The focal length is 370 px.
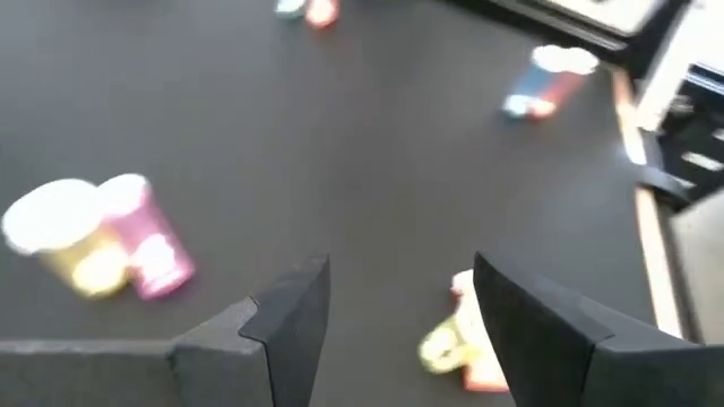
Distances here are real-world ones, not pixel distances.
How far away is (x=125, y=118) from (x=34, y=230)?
0.137 m

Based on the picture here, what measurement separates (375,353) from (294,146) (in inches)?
5.97

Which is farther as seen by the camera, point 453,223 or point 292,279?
point 453,223

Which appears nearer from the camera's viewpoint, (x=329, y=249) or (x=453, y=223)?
(x=329, y=249)

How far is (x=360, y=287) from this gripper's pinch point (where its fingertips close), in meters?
0.112

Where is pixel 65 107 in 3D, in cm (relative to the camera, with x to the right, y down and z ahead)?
(-19.7, -6.5, 23.8)

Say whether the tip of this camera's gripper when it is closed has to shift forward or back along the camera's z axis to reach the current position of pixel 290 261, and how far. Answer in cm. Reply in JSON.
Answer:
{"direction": "forward", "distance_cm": 10.6}

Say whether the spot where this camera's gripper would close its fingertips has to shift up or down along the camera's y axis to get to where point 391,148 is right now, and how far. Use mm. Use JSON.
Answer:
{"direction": "up", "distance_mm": 65}

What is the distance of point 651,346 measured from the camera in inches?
2.14

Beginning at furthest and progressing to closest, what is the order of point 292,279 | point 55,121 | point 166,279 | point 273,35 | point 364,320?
point 273,35 > point 55,121 > point 364,320 > point 166,279 > point 292,279

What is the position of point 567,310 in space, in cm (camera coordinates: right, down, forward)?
(3.7, 1.9, 6.7)

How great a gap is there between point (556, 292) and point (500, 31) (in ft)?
1.483

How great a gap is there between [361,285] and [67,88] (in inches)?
9.44

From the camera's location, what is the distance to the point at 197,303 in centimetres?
19.1

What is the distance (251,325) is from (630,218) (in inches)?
13.71

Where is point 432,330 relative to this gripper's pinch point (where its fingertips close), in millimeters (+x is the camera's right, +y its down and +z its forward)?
(29, 53, 103)

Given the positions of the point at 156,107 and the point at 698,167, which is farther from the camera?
the point at 698,167

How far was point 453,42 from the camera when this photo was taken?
40.1cm

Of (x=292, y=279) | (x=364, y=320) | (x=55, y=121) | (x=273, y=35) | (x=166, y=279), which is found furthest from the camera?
(x=273, y=35)

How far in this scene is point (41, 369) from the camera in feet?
0.117

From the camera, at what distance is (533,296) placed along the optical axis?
7.4 centimetres

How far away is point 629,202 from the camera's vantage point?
0.321 m

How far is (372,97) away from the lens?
317 mm

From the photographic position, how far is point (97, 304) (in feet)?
0.588

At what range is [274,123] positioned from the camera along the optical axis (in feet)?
0.897

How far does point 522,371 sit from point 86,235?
158 millimetres

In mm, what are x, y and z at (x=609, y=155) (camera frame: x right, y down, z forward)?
(237, -50, 353)
